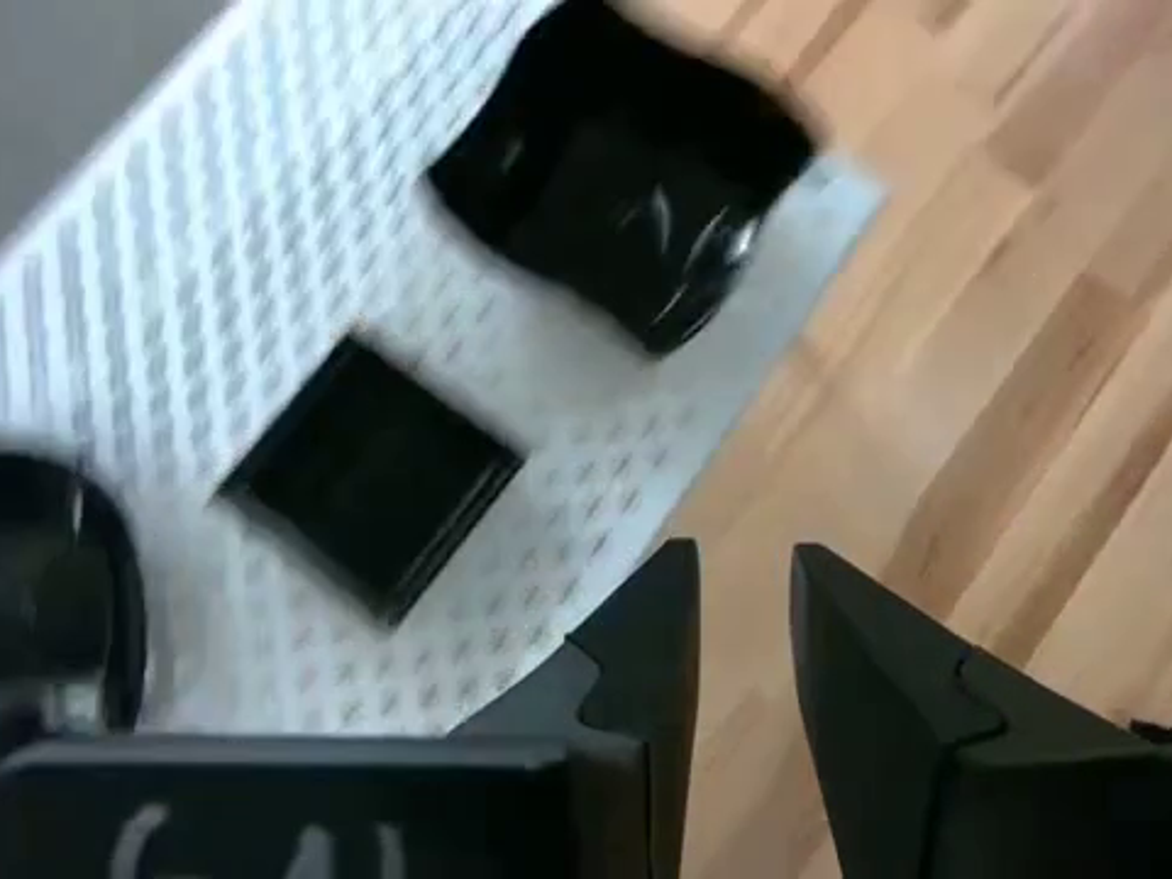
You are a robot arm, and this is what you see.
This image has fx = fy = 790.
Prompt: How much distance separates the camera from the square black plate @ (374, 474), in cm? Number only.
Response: 22

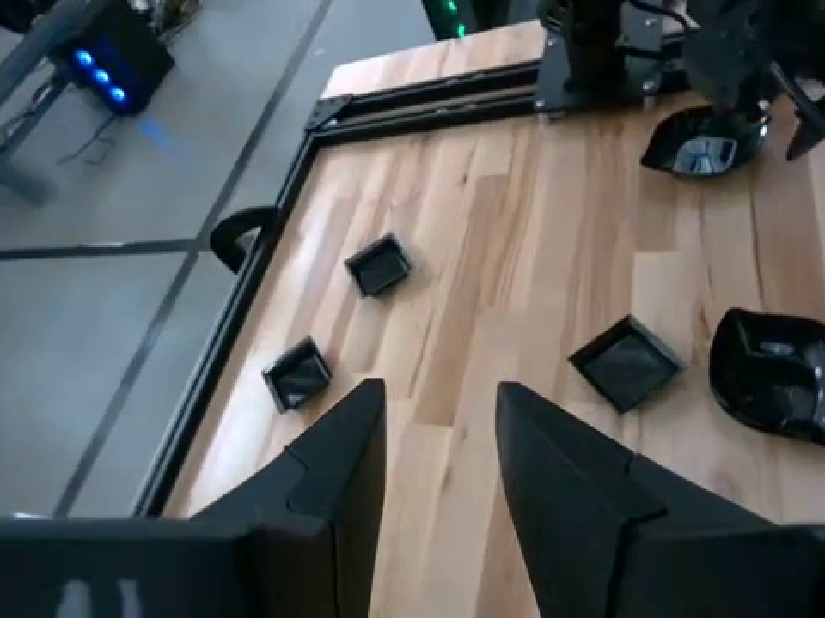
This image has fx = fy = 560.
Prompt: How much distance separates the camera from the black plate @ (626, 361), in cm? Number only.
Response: 43

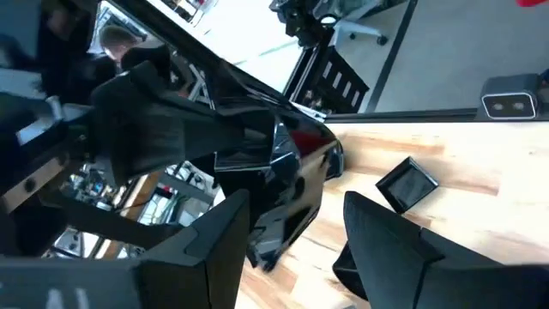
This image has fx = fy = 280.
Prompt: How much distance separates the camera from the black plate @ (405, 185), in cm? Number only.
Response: 37

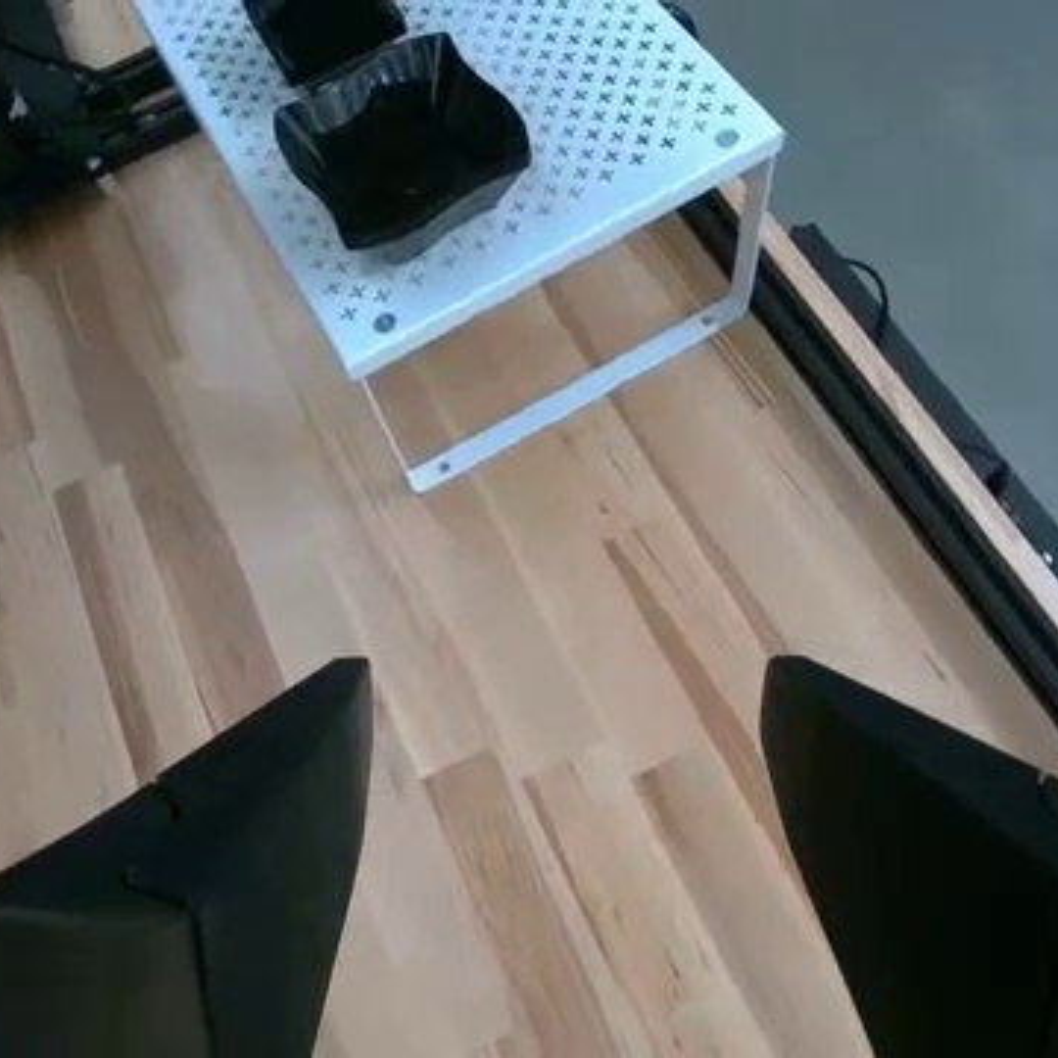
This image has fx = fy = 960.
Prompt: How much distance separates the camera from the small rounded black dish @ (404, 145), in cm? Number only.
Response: 42

